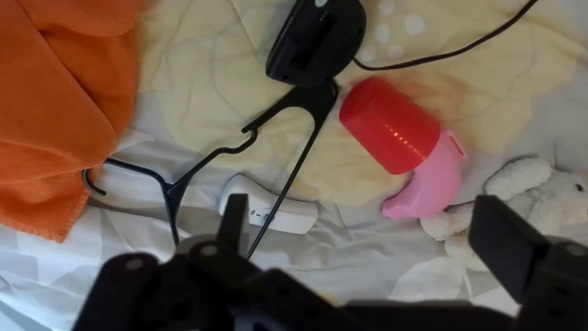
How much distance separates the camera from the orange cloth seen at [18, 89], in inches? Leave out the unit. 13.4
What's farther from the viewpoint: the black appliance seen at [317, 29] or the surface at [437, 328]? black appliance seen at [317, 29]
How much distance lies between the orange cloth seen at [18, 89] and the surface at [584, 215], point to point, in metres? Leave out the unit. 0.576
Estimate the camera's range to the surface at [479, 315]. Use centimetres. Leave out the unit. 9.4
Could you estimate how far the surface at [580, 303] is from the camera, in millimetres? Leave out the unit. 89
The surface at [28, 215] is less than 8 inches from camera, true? no
